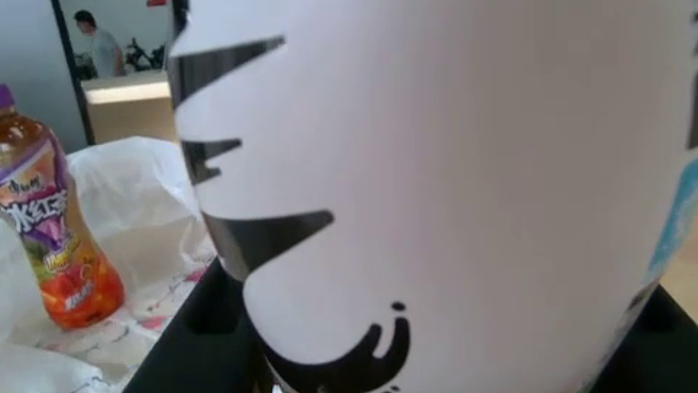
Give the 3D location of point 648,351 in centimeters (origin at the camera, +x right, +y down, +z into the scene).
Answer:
(4.9, 2.5, 7.3)

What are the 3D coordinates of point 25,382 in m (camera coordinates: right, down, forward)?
(-0.265, 0.153, 0.400)

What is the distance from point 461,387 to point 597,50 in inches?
1.88

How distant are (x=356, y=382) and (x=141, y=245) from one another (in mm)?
533

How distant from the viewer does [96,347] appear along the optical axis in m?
0.44

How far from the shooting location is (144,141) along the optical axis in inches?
19.92

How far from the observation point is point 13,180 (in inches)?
16.29

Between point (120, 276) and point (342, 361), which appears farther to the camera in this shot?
point (120, 276)

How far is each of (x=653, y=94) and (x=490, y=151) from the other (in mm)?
19

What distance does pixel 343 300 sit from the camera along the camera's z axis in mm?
63

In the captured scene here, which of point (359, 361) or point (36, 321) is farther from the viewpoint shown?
point (36, 321)

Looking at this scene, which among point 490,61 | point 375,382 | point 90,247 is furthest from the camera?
point 90,247

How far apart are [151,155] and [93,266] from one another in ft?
0.40

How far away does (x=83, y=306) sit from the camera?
1.520 feet

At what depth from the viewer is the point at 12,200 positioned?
1.368 ft

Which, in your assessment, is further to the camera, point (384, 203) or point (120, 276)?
point (120, 276)

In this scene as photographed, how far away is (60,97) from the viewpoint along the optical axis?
2.291 ft

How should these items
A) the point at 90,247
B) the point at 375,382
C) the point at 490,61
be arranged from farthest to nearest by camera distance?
the point at 90,247 → the point at 375,382 → the point at 490,61

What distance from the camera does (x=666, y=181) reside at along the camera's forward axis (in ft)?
0.18

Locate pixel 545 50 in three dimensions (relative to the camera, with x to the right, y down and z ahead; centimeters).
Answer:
(2.0, -1.5, 4.8)

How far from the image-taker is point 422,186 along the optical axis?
5.4cm

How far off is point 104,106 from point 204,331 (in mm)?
789
